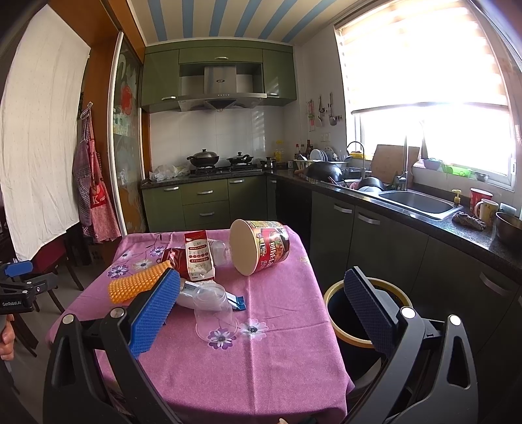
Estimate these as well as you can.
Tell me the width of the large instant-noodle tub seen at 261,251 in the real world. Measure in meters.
0.143 meters
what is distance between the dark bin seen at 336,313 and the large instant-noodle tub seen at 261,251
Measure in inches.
10.8 inches
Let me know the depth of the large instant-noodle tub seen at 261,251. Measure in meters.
0.413 meters
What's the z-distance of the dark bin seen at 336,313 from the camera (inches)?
18.0 inches
